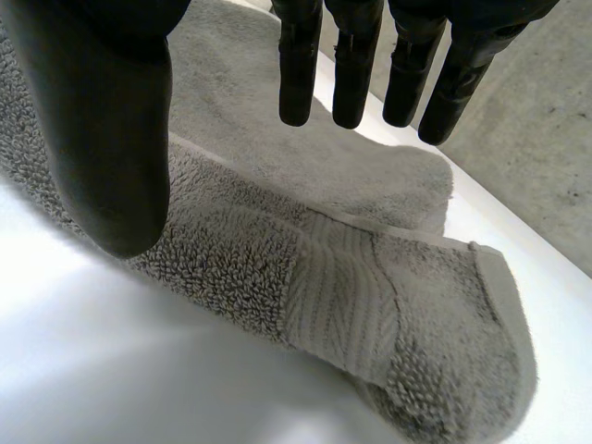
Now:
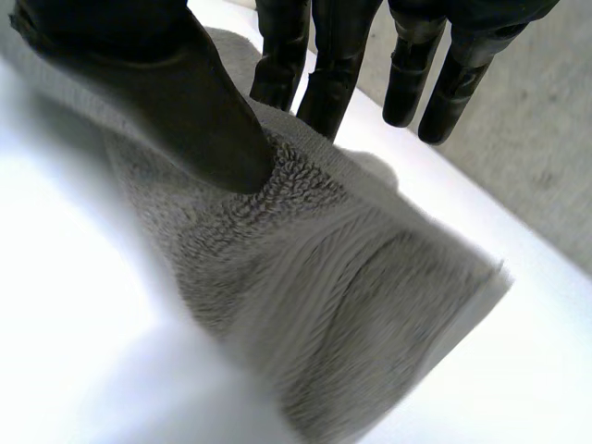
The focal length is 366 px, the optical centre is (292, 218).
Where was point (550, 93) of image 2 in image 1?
[580, 109]
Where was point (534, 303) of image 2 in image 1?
[573, 323]
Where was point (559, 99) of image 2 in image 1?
[588, 115]
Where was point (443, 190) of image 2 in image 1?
[468, 201]
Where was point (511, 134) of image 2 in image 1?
[535, 149]
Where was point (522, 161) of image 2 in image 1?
[546, 177]
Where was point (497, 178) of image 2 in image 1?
[519, 194]
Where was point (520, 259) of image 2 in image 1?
[550, 276]
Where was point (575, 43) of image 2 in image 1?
out of view
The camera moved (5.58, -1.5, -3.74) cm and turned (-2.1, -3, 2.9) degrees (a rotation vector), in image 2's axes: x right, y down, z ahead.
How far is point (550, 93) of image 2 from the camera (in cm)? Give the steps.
In image 1: (580, 109)
Lens distortion: small
Corrected for the turn = (580, 109) rotated by (2.1, 3, -2.9) degrees = (610, 73)
Parallax in x = 610 − 550 = 60 px
Pixels from centre = 610 − 292 = 318 px
Depth = (focal length × move right − pixels from centre × move ahead) / parallax = (366 × 5.58 − 318 × (-3.74)) / 60 = (2042.28 − (-1189.32)) / 60 = 3231.6 / 60 = 53.9 cm
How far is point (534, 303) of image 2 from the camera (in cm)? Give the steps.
In image 1: (573, 323)
Lens distortion: small
Corrected for the turn = (573, 323) rotated by (2.1, 3, -2.9) degrees = (607, 298)
Parallax in x = 607 − 534 = 73 px
Pixels from centre = 607 − 292 = 315 px
Depth = (focal length × move right − pixels from centre × move ahead) / parallax = (366 × 5.58 − 315 × (-3.74)) / 73 = (2042.28 − (-1178.1)) / 73 = 3220.38 / 73 = 44.1 cm
